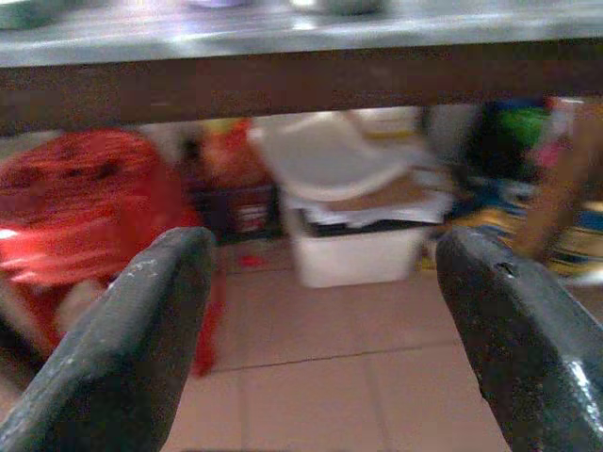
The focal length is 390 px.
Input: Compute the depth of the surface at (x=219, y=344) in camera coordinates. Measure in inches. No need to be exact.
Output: Approximately 36in
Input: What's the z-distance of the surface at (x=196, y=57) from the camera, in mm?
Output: Approximately 348mm
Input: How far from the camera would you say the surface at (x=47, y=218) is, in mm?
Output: Approximately 567mm
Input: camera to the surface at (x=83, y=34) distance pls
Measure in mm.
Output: Approximately 383mm
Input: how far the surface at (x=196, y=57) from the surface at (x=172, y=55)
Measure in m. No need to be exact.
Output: Approximately 0.02m
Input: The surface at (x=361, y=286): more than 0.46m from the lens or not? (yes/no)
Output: Yes
